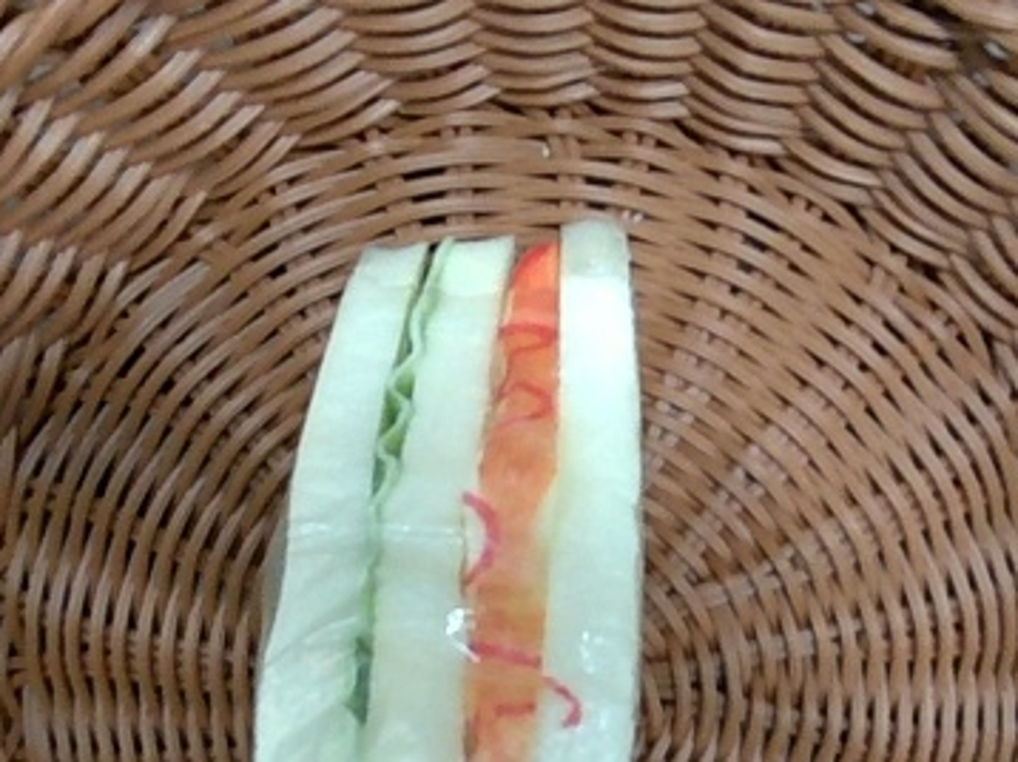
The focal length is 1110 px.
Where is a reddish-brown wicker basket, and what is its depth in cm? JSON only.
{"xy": [968, 496], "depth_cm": 21.4}
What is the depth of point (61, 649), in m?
0.23
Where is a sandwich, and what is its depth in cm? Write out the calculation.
Position in the image: (450, 700)
Edge pixels: (258, 707), (636, 719)
Apparent size = √((636 - 258)² + (719 - 707)²) = 378 px
Actual size ≈ 4.9 cm
Depth = focal length × actual size / apparent size = 1110 × 4.9 / 378 = 14.4 cm
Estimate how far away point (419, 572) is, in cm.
15.1
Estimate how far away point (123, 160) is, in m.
0.19
